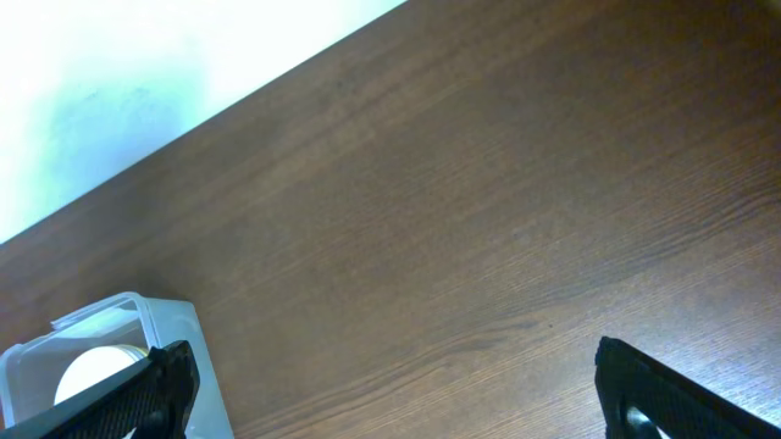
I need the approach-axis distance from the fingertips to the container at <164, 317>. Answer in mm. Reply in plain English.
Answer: Along where the gripper points, the separation between its tips and the container at <164, 317> is 268 mm.
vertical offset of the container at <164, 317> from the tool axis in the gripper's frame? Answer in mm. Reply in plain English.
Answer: The gripper's vertical error to the container at <164, 317>, expressed in its own frame, is 203 mm down.
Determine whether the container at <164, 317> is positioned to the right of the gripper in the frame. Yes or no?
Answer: no
